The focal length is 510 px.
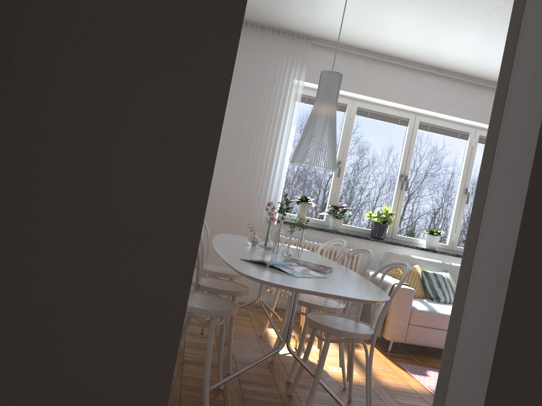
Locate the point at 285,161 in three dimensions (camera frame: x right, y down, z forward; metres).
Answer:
(0.16, -0.44, 5.39)

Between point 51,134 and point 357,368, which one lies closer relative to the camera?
point 51,134

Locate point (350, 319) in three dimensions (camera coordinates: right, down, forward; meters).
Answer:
(0.48, 0.70, 3.07)

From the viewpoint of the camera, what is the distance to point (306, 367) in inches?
108

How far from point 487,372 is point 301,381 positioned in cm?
274

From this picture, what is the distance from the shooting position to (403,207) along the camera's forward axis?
595 cm

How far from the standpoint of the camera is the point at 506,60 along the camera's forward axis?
855mm

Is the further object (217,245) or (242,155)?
(242,155)

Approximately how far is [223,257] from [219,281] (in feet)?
2.64

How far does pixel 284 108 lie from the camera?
539 centimetres

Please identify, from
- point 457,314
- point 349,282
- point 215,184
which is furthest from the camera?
point 215,184

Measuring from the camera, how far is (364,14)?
4527 mm

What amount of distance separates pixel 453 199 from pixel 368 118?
1401 millimetres

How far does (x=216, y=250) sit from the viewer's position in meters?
2.99

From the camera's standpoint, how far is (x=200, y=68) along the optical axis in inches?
26.5

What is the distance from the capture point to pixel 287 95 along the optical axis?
212 inches

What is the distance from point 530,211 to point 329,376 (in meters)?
3.04

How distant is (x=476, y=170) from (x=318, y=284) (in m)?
4.33

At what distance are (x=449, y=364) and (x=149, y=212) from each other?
0.56 m

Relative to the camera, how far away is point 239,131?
530 centimetres

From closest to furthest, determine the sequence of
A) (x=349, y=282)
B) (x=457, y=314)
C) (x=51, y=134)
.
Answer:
(x=51, y=134), (x=457, y=314), (x=349, y=282)

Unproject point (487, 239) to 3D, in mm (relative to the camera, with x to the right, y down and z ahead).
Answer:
(348, 59, 821)
